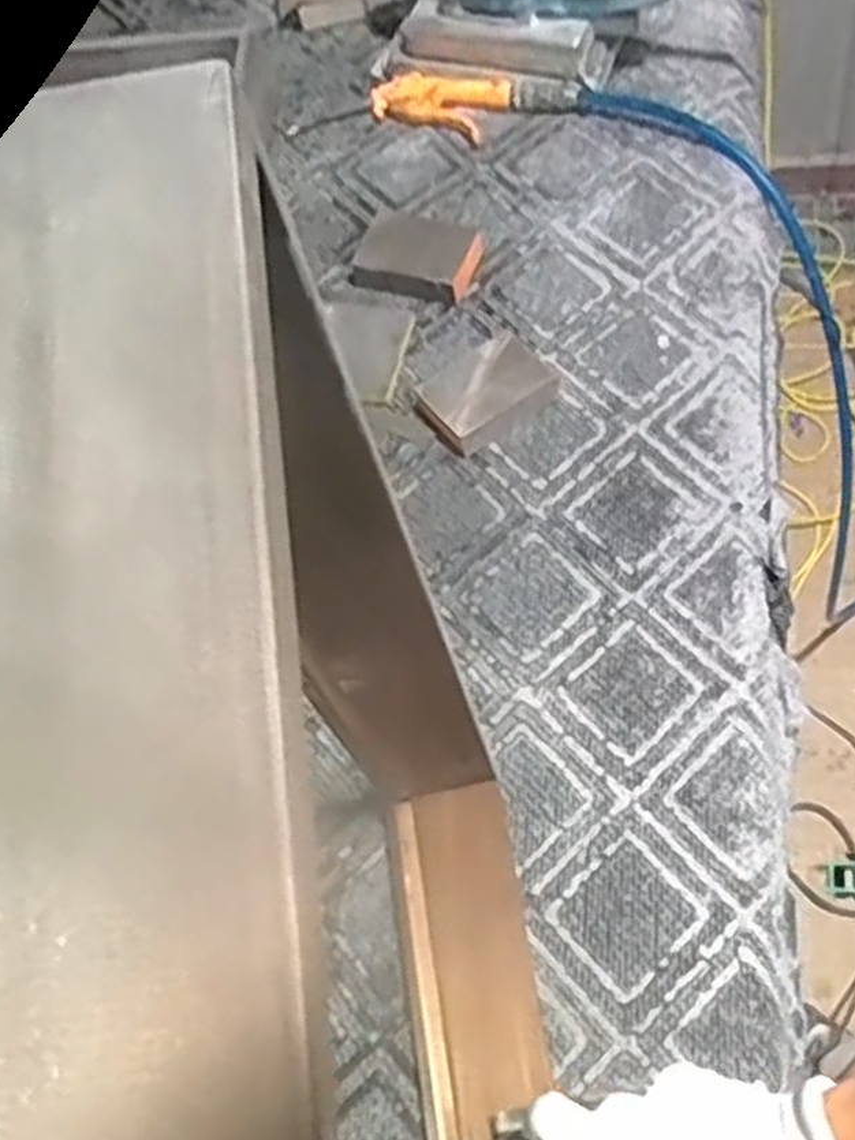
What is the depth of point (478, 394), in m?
0.809
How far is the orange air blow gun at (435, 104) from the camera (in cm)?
98.6
